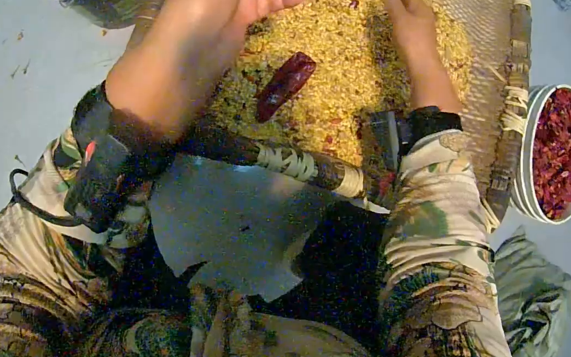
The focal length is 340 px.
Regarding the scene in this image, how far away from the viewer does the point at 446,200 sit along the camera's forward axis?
11.69 inches

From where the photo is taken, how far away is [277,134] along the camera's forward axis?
17.39 inches

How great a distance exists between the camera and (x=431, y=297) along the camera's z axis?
254mm

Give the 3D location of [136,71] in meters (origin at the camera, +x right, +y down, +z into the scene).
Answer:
(-0.087, -0.062, 0.175)

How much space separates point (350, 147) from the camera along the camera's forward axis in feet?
1.474

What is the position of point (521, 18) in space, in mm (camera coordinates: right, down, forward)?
(422, -283, 442)

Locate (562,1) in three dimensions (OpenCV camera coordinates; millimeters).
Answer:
(1062, -669, 822)

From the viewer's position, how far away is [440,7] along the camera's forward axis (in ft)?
1.569

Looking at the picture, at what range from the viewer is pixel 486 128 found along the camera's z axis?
46.6 centimetres

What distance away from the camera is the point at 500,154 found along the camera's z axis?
44.3 cm

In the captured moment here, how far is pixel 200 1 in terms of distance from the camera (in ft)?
0.574

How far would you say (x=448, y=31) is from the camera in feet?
1.525
